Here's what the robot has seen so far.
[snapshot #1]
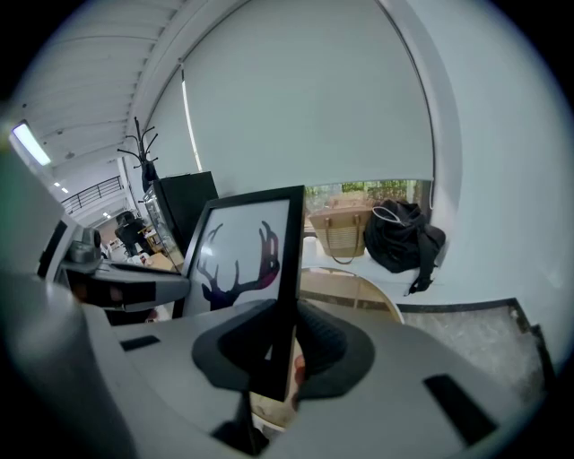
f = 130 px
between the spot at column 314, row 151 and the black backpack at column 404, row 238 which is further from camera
The spot at column 314, row 151.
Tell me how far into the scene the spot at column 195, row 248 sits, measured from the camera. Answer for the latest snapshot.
6.0 inches.
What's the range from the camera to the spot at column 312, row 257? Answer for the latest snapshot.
32.0 inches.
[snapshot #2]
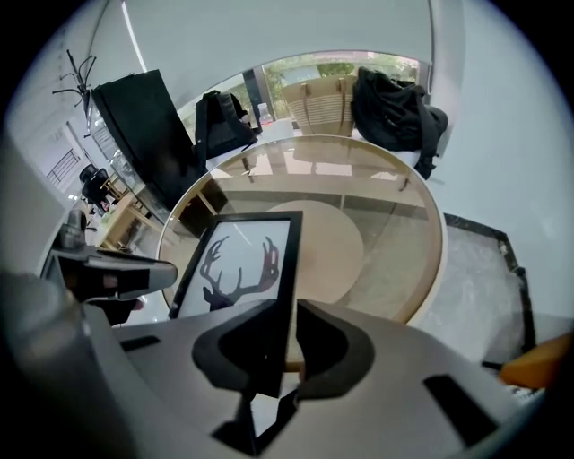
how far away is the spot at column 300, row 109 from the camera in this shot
18.3 inches.
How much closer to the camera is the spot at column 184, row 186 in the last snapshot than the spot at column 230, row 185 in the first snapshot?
14.2 inches.
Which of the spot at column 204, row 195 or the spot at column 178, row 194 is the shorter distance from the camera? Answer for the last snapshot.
The spot at column 204, row 195.
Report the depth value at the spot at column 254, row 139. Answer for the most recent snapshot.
26.0 inches.
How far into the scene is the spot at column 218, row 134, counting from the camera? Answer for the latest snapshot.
24.0 inches.
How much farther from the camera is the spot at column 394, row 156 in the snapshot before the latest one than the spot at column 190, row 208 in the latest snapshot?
6.7 inches.
